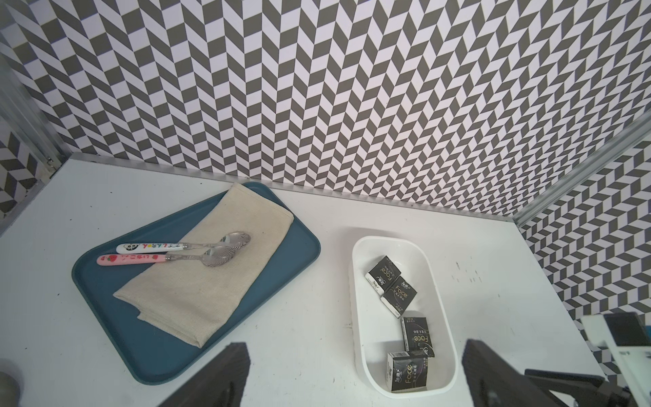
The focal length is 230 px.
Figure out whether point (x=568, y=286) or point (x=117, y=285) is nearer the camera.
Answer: point (x=117, y=285)
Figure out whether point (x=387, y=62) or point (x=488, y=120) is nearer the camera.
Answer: point (x=387, y=62)
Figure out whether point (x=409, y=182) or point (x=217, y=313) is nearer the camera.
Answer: point (x=217, y=313)
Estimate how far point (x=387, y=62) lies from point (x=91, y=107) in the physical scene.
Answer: 0.502 m
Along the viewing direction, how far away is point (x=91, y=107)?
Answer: 0.382 m
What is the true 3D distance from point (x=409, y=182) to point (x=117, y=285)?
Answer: 0.604 m
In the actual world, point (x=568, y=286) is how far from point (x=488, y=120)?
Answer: 0.520 m
